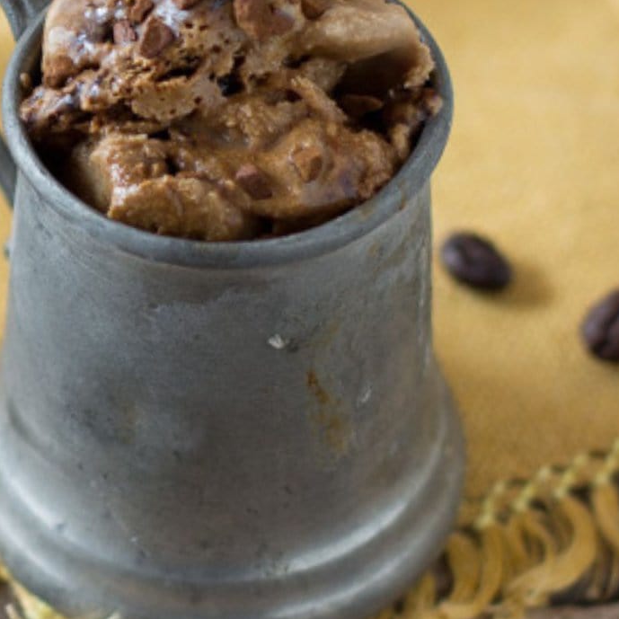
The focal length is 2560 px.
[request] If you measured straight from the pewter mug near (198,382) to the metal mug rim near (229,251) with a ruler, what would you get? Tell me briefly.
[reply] Approximately 29 mm.
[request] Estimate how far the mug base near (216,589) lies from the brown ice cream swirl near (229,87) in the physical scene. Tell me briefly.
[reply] Estimated: 78 mm.
